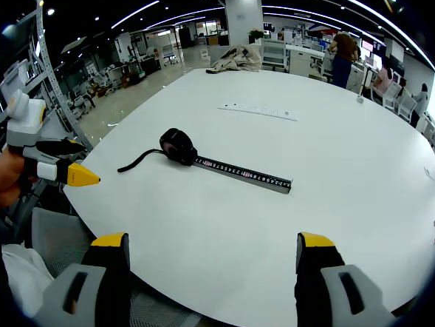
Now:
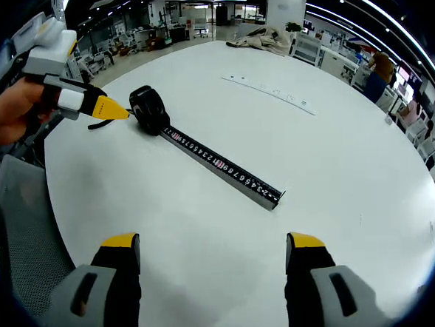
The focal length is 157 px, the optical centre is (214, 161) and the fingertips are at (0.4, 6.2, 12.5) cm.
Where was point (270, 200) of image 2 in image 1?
[285, 187]
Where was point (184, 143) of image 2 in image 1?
[215, 167]
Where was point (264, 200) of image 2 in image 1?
[281, 188]
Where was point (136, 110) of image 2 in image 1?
[169, 149]
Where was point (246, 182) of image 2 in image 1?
[267, 181]
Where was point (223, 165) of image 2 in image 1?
[249, 174]
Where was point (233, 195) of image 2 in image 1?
[256, 192]
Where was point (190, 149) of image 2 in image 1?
[222, 169]
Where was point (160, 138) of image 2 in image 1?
[194, 167]
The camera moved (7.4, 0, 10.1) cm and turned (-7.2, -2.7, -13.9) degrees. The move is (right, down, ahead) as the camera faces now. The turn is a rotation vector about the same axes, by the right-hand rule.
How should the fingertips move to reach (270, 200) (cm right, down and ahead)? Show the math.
In image 1: (285, 187)
Lens distortion: too large to triangulate
Depth: about 19.7 cm
Right of the camera: about 7.6 cm
Down from the camera: about 5.2 cm
From the fingertips = (right, down, depth) - fingertips = (7.6, 5.2, 19.7) - (0.4, 6.2, 12.5) = (7.2, -1.0, 7.2) cm
If I closed now, would that point be between the fingertips? no
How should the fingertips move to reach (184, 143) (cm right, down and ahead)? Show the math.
In image 1: (215, 167)
Lens distortion: small
With the camera's turn undone = (215, 167) rotated by (7.2, 2.7, 13.9) degrees = (223, 148)
Shift in x = 223 - 184 = 39 px
Pixels from centre = 223 - 214 = 9 px
Depth = (focal length * move right - pixels from centre * move ahead) / shift = (157 * 7.4 - 9 * 10.1) / 39 = (1161.8 - 90.9) / 39 = 1070.9 / 39 = 27.5 cm
Right of the camera = (x - centre x) * depth / focal length = (184 - 214) * 27.5 / 157 = -5.3 cm
Down from the camera = (y - centre y) * depth / focal length = (143 - 161) * 27.5 / 157 = -3.2 cm
From the fingertips = (right, down, depth) - fingertips = (-5.3, -3.2, 27.5) - (0.4, 6.2, 12.5) = (-5.7, -9.4, 15.0) cm
If I closed now, would that point be between the fingertips? no
